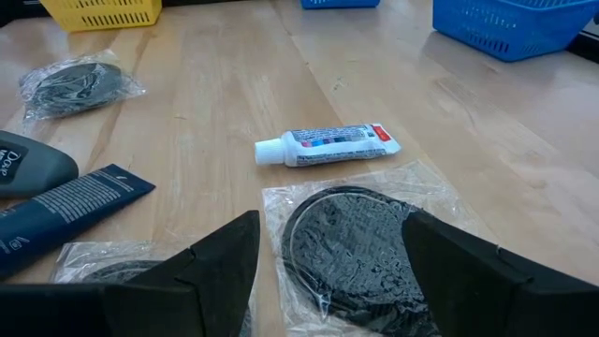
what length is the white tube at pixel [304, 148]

101 millimeters

